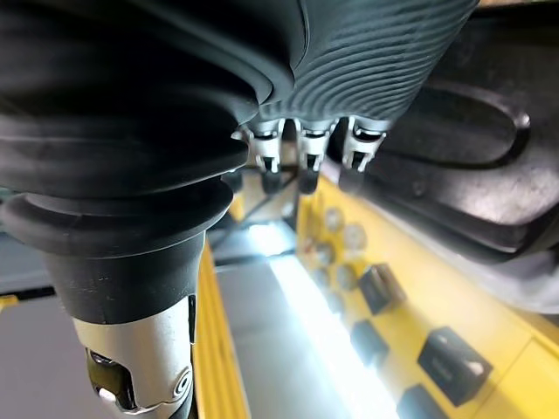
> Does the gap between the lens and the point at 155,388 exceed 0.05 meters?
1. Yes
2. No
1. Yes
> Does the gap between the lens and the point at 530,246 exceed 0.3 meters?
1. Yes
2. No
2. No
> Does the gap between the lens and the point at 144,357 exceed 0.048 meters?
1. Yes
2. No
1. Yes
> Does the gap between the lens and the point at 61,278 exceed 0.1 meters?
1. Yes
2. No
2. No
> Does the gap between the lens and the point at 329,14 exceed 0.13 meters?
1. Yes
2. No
2. No
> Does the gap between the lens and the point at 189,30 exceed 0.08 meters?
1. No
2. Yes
1. No
